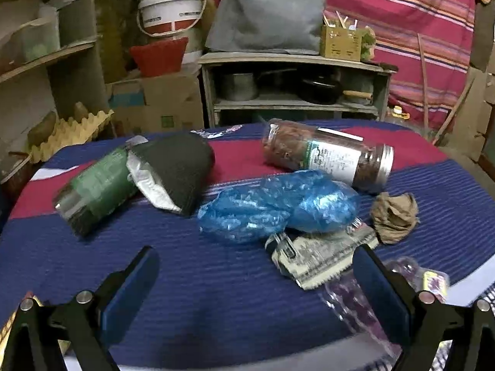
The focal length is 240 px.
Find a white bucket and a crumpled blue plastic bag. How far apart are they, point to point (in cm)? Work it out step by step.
White bucket: at (170, 10), depth ≈ 74.4 cm
Crumpled blue plastic bag: at (278, 206), depth ≈ 18.2 cm
Difference in the image plane ≈ 80.7 cm
Depth difference = 74.4 - 18.2 = 56.2 cm
Distance = sqrt(difference in the image plane^2 + depth difference^2) = sqrt(80.7^2 + 56.2^2) = 98.3 cm
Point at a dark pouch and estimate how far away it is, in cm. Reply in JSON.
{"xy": [181, 169], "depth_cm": 22.0}
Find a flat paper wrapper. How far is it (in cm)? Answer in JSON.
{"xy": [320, 256], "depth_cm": 17.4}
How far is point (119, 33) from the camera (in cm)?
74.1
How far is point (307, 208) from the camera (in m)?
0.171
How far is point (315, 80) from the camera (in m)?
0.866
